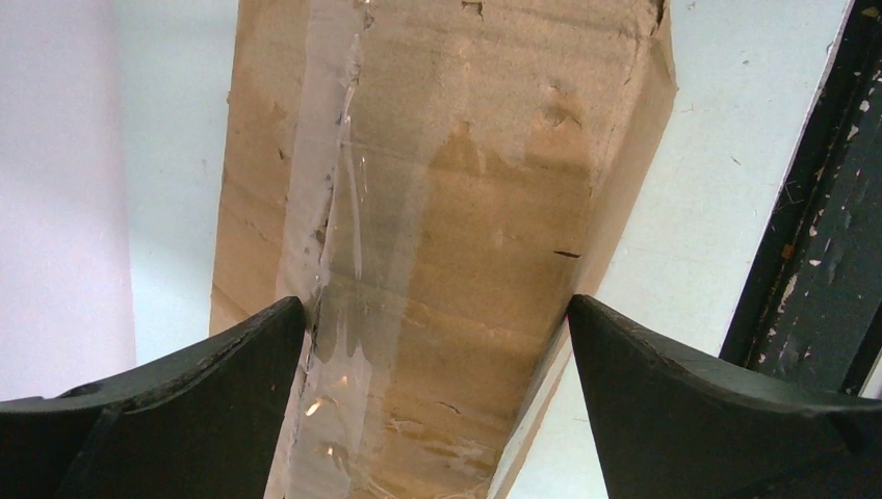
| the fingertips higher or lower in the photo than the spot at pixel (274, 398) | higher |
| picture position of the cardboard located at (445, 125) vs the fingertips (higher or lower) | higher |
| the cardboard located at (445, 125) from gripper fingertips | 0.060 meters |
